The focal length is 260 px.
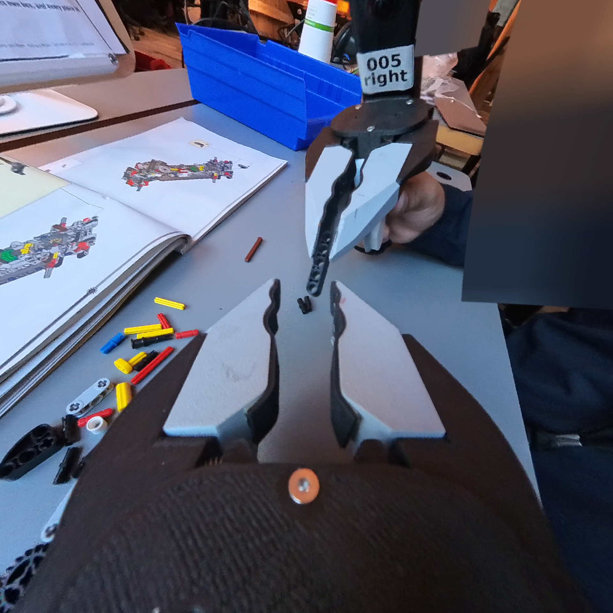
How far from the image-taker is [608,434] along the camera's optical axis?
0.173 m

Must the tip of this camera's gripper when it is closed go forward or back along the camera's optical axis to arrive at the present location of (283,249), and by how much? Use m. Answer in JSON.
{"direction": "forward", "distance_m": 0.133}

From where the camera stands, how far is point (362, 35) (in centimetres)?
17.1

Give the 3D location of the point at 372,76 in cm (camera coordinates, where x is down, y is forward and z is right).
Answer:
(-17.4, 19.5, 5.0)

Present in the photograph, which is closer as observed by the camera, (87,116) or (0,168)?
(0,168)

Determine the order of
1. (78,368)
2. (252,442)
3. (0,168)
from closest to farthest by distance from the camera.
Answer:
1. (252,442)
2. (78,368)
3. (0,168)

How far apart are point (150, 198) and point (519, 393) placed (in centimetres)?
42.4

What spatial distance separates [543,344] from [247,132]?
539mm

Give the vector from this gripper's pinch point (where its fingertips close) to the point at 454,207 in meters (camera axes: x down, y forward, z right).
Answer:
(-0.094, 0.130, 0.162)

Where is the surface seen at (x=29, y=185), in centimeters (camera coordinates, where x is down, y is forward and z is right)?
(-10.6, 22.5, -24.3)

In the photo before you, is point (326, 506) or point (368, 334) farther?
point (368, 334)

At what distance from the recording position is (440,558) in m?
0.041

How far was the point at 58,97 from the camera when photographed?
1.284ft

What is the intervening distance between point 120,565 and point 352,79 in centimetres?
69.7

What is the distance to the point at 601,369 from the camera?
7.90 inches

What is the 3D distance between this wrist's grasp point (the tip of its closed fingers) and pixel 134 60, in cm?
48.3

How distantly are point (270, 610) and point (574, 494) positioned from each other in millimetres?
248

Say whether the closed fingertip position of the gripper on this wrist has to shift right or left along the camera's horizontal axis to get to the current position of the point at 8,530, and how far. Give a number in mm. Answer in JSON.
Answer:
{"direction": "left", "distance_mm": 134}

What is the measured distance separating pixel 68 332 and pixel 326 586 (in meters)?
0.201

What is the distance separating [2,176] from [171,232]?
0.491 feet

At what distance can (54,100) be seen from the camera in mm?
381

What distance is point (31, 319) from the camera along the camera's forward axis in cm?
16.0

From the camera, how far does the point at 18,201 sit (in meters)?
0.216

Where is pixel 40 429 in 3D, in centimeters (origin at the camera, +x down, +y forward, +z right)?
(6.5, 13.5, -14.0)

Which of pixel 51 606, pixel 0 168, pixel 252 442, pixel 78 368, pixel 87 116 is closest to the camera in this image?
pixel 51 606

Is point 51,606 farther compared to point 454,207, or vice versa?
point 454,207

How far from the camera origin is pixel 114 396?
158mm
